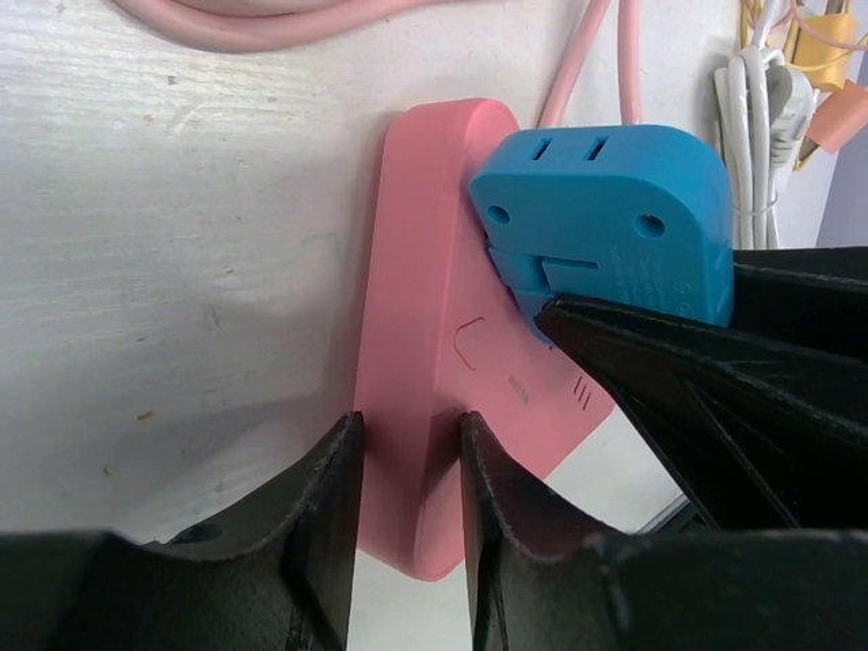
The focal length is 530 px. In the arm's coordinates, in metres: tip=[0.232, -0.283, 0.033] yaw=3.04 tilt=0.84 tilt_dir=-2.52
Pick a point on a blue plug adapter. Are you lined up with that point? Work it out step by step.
Blue plug adapter: at (604, 219)
Where the gripper would land if lowered straight down: (413, 417)
Offset right in the picture ~ 0.015 m
Offset up in the picture ~ 0.058 m
Picture right, in the arm's axes = (cos(yaw), sin(yaw)) = (cos(3.04), sin(3.04)) = (-0.995, 0.101)
Picture up, in the arm's axes = (-sin(yaw), cos(yaw)) = (-0.101, -0.995)
Move = offset right * picture right + offset up * picture up = 0.015 * (-0.995, 0.101) + 0.058 * (-0.101, -0.995) = (-0.021, -0.056) m
New position = tip + move = (0.232, -0.283) + (-0.021, -0.056) = (0.211, -0.339) m
Distance to move = sqrt((-0.021)**2 + (-0.056)**2) = 0.060 m
Lined up (within 0.02 m)? 0.060 >= 0.02, so no
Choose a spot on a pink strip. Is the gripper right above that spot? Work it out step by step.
Pink strip: at (414, 408)
Where the gripper would land if lowered straight down: (413, 417)
Offset right in the picture ~ -0.002 m
Offset up in the picture ~ 0.005 m
Picture right, in the arm's axes = (cos(yaw), sin(yaw)) = (cos(3.04), sin(3.04)) = (-0.995, 0.101)
Picture up, in the arm's axes = (-sin(yaw), cos(yaw)) = (-0.101, -0.995)
Move = offset right * picture right + offset up * picture up = -0.002 * (-0.995, 0.101) + 0.005 * (-0.101, -0.995) = (0.001, -0.005) m
New position = tip + move = (0.232, -0.283) + (0.001, -0.005) = (0.233, -0.288) m
Distance to move = sqrt(0.001**2 + (-0.005)**2) = 0.005 m
Lined up (within 0.02 m)? 0.005 < 0.02, so yes
